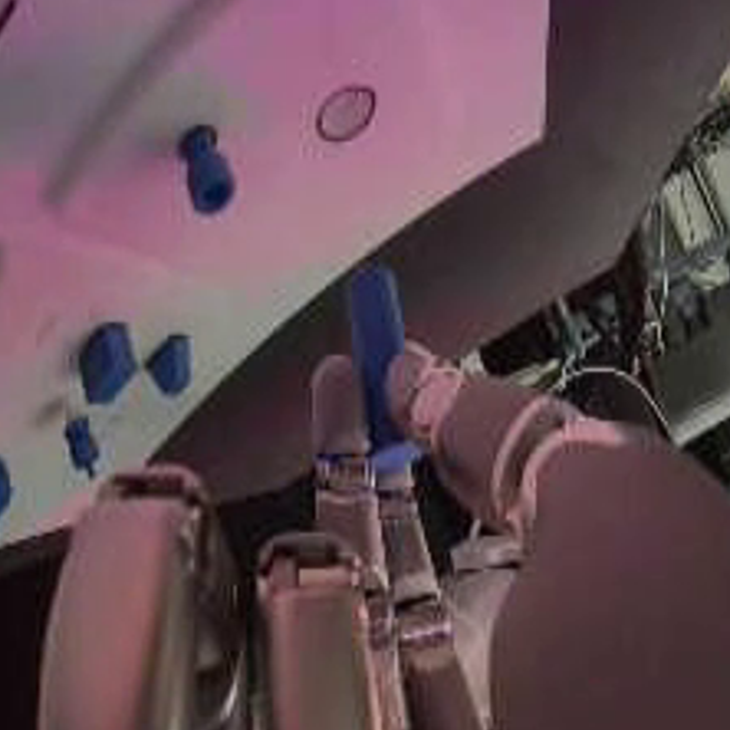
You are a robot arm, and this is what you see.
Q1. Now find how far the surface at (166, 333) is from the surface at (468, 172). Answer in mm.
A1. Measured point to point, the surface at (468, 172) and the surface at (166, 333) are 164 mm apart.

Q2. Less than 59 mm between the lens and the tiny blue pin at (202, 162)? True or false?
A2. False.

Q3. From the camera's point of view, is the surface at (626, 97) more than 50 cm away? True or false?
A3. False.

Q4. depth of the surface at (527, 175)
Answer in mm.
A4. The surface at (527, 175) lies at roughly 270 mm from the camera.

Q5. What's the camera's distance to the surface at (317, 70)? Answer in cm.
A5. The range from the camera to the surface at (317, 70) is 13.8 cm.

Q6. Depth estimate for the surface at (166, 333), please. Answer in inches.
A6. Measured from the camera, the surface at (166, 333) is 8.1 in away.

